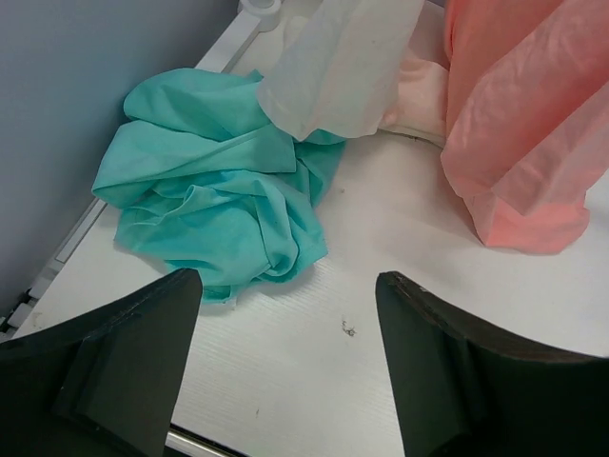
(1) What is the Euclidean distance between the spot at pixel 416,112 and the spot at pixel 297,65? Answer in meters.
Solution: The vector from the spot at pixel 416,112 to the spot at pixel 297,65 has a length of 0.241 meters.
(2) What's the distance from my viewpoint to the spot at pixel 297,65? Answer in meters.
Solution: Looking through the camera, the spot at pixel 297,65 is about 0.277 meters away.
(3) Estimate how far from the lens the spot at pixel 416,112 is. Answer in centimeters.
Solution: The camera sees the spot at pixel 416,112 at a depth of 46.5 centimeters.
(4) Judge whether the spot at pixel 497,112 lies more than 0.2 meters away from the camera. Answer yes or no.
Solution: Yes.
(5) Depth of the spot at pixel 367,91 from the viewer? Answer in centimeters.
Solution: In this image, the depth of the spot at pixel 367,91 is roughly 29.0 centimeters.
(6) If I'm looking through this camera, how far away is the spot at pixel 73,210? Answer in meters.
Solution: The camera sees the spot at pixel 73,210 at a depth of 0.382 meters.
